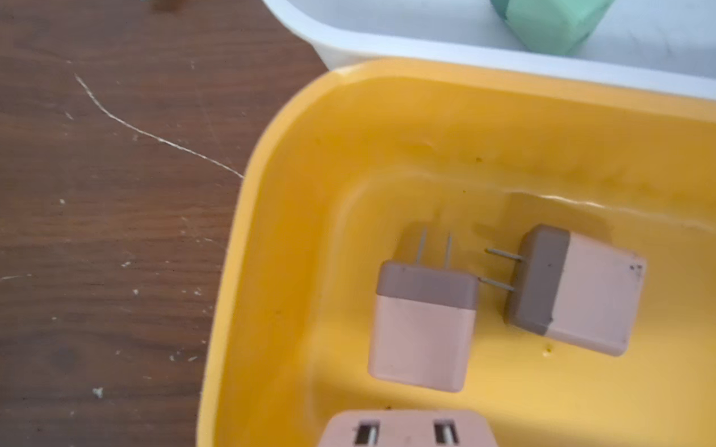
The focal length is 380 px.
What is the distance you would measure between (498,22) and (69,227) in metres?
0.25

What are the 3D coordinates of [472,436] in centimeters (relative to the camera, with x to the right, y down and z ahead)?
(2.4, 4.2, 7.5)

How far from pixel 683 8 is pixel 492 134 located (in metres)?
0.13

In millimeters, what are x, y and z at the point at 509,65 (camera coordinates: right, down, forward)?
(47, -45, 120)

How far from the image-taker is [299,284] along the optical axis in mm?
174

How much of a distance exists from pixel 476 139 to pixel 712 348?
0.453 feet

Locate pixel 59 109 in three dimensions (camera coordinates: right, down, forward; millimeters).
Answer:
(-168, -58, 243)

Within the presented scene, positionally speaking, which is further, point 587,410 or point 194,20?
point 194,20

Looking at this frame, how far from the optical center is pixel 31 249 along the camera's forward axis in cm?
22.9

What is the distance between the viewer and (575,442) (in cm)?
15.7

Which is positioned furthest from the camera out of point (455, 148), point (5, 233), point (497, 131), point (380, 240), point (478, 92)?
point (5, 233)

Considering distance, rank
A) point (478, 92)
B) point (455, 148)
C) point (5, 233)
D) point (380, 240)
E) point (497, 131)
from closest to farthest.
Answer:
point (478, 92) → point (497, 131) → point (455, 148) → point (380, 240) → point (5, 233)

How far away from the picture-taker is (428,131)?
0.16m

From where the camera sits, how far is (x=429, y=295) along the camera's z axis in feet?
0.51

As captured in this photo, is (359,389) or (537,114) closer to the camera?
(537,114)

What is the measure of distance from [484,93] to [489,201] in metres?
0.07

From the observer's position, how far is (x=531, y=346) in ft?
0.55

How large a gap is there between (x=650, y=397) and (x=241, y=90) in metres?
0.25

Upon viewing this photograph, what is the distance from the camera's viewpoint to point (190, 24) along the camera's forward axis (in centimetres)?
24.0

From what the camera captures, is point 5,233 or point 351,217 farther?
point 5,233

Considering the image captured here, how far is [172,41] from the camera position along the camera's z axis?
0.24m

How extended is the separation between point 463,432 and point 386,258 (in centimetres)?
11.4

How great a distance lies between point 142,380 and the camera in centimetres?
20.2
